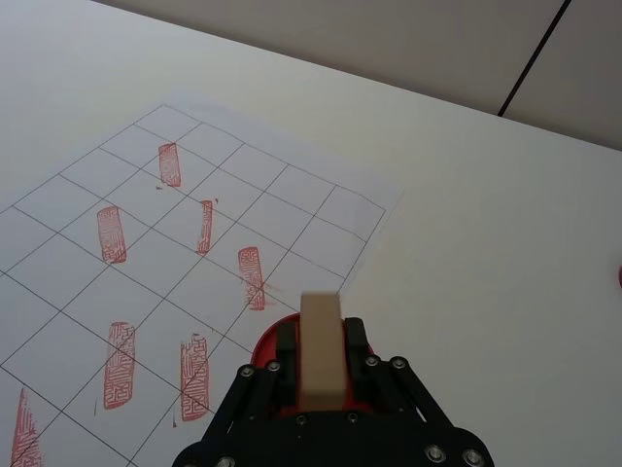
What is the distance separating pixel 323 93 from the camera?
1.156ft

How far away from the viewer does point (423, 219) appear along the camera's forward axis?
0.919 ft

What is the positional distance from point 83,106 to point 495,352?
349mm

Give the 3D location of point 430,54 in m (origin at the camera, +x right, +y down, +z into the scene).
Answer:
(0.109, -0.168, 0.355)

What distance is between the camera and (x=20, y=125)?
282 mm

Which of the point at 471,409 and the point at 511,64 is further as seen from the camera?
the point at 511,64

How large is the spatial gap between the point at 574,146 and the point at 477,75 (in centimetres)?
11.2

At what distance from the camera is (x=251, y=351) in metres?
0.21

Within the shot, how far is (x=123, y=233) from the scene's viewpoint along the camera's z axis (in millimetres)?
240

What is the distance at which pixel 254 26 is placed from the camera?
381mm

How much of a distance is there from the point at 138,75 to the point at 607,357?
413mm

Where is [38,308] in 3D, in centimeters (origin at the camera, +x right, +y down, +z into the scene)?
(-15.0, 4.1, 20.6)

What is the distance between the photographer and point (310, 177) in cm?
28.9

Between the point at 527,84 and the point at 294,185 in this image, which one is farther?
the point at 527,84

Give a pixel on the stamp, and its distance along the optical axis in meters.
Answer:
[322, 349], 0.150 meters

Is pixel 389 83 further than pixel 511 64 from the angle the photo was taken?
Yes

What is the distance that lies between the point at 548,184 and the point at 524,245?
0.08 meters

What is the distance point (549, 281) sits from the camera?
0.26 metres
